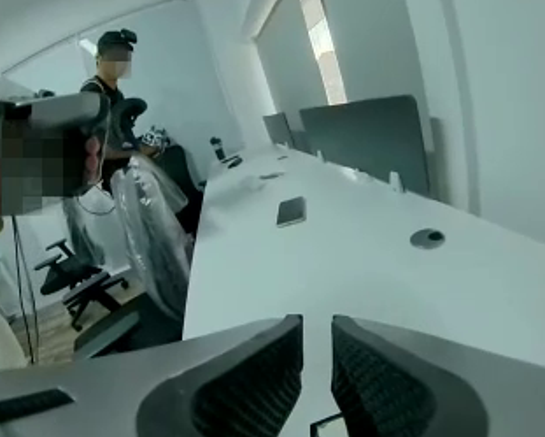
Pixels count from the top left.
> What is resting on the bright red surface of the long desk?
The desk surface is white, not red.
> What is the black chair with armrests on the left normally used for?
It is normally used for sitting, typically while working at a desk.
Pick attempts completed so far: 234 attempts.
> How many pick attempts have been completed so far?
234 attempts.
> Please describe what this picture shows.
The picture shows a long white desk with a small dark rectangular object and grey divider panels on it, with office chairs and a person wearing a dark cap to the left, and two dark gripper jaws in the foreground.
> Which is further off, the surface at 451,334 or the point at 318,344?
the point at 318,344
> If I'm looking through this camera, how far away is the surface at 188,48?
79.7 inches
